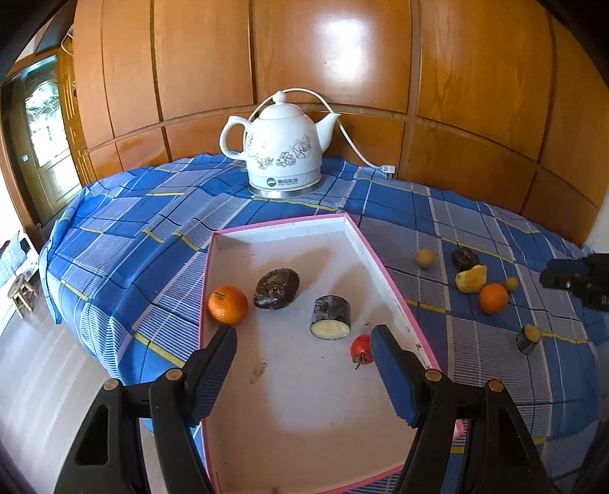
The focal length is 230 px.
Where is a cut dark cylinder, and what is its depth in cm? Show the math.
Location: (330, 317)
Edges: (311, 317), (350, 318)
Size in the image = √((350 - 311)² + (318 - 317)²) = 39 px
True size ≈ 3.4 cm
Distance from the camera = focal length × true size / size in the image = 230 × 3.4 / 39 = 20.1 cm
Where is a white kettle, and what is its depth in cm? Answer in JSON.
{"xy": [282, 156], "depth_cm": 37.3}
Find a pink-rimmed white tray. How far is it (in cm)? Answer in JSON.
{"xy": [392, 290], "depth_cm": 22.2}
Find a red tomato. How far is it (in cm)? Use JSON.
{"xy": [361, 349], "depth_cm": 18.2}
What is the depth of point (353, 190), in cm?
44.2
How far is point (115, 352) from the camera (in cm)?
18.5
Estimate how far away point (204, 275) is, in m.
0.237
